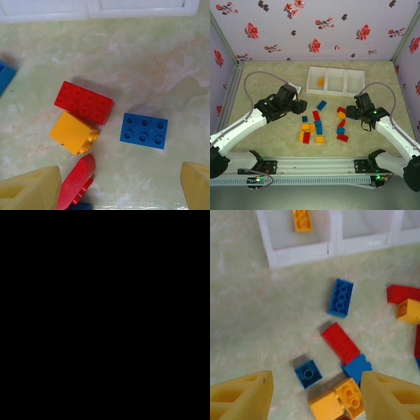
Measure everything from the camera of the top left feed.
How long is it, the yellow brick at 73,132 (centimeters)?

4.9 centimetres.

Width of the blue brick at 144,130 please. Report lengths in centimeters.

3.2 centimetres.

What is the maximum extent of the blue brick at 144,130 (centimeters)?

4.8 centimetres.

